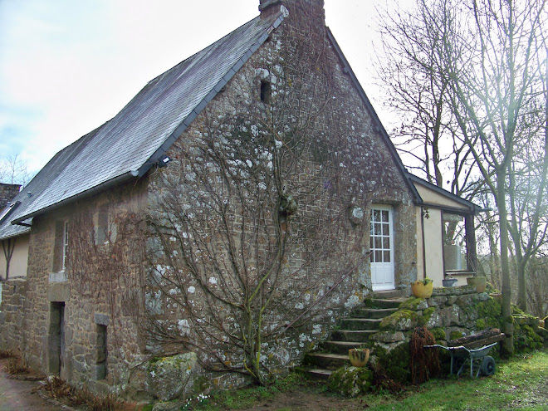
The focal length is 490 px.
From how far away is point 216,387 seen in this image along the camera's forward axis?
7.60 meters

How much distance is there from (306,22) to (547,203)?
35.7ft

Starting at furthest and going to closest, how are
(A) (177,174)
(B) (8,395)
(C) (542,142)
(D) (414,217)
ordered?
(C) (542,142)
(D) (414,217)
(B) (8,395)
(A) (177,174)

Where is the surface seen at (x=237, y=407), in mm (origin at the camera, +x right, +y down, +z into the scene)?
(-526, 2939, 7109)

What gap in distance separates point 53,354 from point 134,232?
15.7ft

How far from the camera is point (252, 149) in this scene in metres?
8.68

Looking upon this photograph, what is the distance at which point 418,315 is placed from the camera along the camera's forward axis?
8.69 meters

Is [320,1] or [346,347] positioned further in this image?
[320,1]

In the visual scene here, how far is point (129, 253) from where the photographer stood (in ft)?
25.2

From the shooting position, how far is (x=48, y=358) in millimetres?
10453

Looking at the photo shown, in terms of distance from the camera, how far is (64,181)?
11227 millimetres

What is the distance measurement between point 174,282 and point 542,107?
9.24 meters

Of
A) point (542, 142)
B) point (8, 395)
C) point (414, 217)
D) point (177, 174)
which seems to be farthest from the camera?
point (542, 142)

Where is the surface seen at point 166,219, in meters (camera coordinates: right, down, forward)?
(-1.64, 0.22, 7.46)

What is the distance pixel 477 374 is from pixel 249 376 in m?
3.96

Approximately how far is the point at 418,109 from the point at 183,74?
9944 mm

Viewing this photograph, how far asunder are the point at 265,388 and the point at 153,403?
1.93 meters

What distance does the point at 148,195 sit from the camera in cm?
738

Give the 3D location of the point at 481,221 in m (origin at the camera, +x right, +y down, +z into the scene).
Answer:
(8.30, 0.63, 19.47)

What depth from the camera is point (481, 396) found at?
738 cm

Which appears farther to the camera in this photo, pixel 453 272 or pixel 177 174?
pixel 453 272

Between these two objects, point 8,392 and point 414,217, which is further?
point 414,217

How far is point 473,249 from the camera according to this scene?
1381 centimetres
